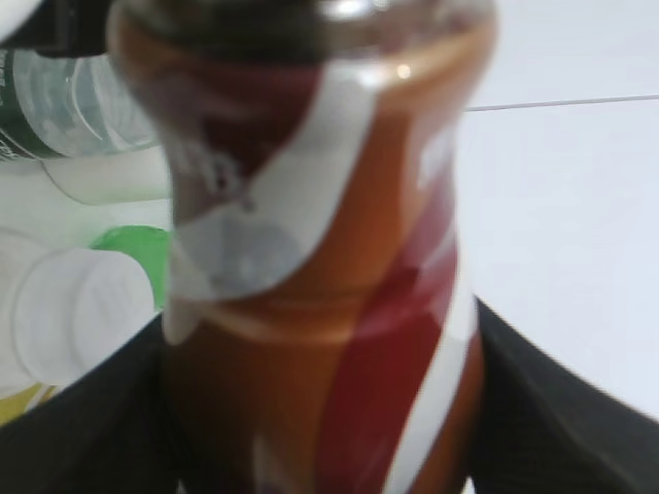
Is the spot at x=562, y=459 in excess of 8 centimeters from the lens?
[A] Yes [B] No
B
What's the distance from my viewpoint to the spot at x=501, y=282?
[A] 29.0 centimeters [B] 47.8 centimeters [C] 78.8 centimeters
B
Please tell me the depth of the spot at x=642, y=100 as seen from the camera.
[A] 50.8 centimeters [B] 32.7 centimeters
A
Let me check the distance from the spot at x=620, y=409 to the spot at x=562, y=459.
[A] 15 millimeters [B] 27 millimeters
A
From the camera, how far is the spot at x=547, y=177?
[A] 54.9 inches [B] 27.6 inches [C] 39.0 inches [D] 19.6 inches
D
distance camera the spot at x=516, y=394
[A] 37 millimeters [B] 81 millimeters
B
